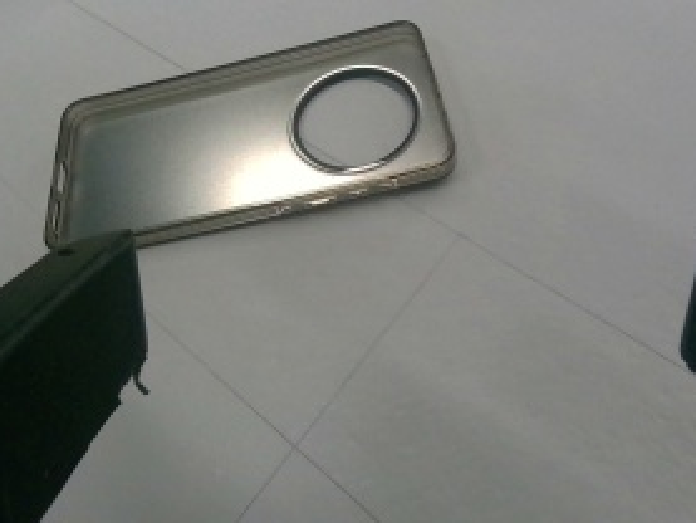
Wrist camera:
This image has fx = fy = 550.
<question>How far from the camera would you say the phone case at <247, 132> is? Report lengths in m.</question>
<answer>Maybe 0.239 meters.</answer>
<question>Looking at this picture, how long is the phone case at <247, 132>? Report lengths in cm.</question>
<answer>Looks like 17.3 centimeters.</answer>
